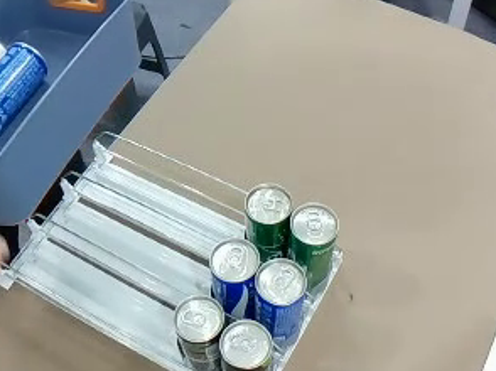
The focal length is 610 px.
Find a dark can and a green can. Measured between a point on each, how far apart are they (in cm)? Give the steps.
Dark can: at (267, 208), depth: about 64.4 cm
Green can: at (316, 225), depth: about 62.7 cm
Offset in the image plane: about 5.3 cm
Depth offset = 64.4 - 62.7 = 1.7 cm
Total distance = sqrt(offset in the image plane^2 + depth offset^2) = sqrt(5.3^2 + 1.7^2) = 5.6 cm
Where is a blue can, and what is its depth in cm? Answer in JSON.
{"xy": [12, 81], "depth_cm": 61.2}
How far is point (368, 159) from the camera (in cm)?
83.5
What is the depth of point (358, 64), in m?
0.93
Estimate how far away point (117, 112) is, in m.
1.87
